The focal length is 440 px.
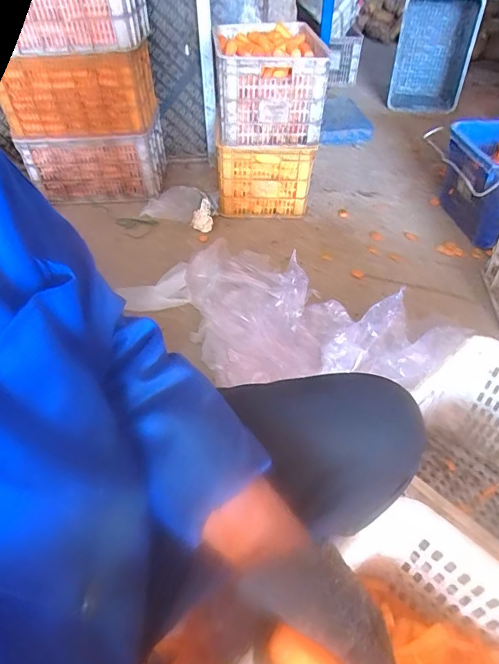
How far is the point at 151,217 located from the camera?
5.551 ft

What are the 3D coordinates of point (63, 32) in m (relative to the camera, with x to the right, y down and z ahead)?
(-0.636, -1.026, 1.490)

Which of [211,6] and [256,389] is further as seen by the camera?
[211,6]

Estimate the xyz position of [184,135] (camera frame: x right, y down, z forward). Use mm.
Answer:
(-308, -927, 2057)

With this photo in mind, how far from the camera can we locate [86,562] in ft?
0.878

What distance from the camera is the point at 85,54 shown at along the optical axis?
1505 millimetres

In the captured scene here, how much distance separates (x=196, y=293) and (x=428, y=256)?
904 millimetres

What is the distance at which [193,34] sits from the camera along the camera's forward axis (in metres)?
1.899

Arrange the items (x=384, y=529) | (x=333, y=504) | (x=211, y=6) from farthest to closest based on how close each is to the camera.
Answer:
(x=211, y=6) → (x=384, y=529) → (x=333, y=504)

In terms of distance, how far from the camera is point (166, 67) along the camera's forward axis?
197.8 centimetres

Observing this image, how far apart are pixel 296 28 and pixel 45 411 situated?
2031 mm

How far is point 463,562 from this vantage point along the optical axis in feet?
1.672

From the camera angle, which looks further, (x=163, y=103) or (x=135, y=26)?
(x=163, y=103)

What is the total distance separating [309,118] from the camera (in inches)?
59.27

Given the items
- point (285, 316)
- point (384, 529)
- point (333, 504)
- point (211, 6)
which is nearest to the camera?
point (333, 504)

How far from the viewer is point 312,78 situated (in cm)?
144.6

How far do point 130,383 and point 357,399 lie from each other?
247 millimetres

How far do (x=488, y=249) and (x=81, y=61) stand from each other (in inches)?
60.63

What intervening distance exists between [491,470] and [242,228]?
1.140 metres

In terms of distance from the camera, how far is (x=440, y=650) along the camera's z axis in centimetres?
54.7

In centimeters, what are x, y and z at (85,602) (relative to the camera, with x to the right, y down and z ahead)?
(-9.8, 16.2, 26.1)

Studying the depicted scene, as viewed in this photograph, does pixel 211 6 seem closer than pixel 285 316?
No

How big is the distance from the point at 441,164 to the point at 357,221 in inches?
18.53
